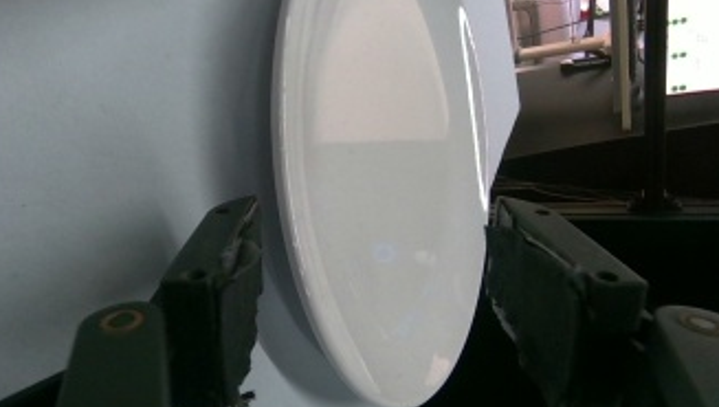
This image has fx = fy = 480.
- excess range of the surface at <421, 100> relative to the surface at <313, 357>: 80mm.
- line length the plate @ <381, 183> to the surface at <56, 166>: 143mm.
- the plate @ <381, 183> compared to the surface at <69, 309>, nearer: The surface at <69, 309>.
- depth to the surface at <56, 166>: 92mm.
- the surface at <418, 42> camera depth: 246mm.
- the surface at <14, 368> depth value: 86mm.
